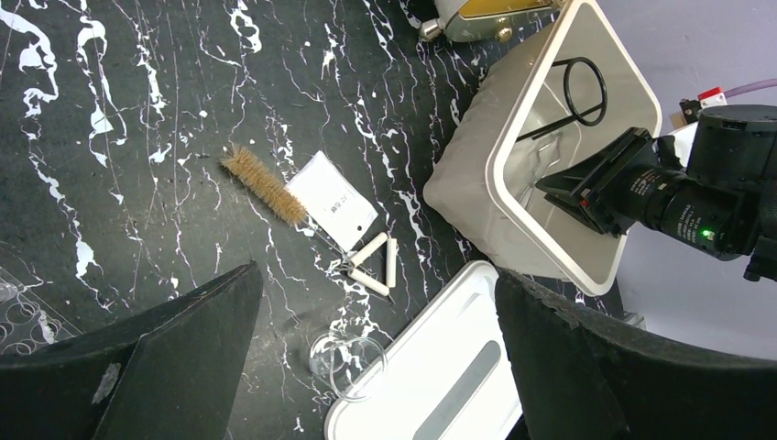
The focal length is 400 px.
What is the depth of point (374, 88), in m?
0.459
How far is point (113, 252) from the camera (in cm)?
31.9
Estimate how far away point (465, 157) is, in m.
0.423
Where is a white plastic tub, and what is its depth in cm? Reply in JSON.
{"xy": [532, 238], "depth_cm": 37.0}
